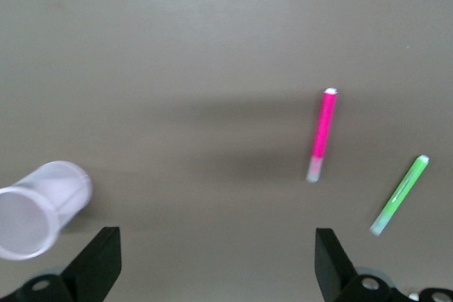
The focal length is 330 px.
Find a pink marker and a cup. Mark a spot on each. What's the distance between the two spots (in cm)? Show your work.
Pink marker: pixel (331, 94), depth ≈ 43.5 cm
Cup: pixel (18, 221), depth ≈ 42.3 cm
Gap across the image ≈ 43.8 cm
Depth gap = 43.5 - 42.3 = 1.2 cm
Distance = √(gap across the image² + depth gap²) = √(43.8² + 1.2²) = 43.8 cm
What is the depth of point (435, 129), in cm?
45.4
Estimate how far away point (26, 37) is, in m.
0.427
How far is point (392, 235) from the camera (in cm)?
48.6
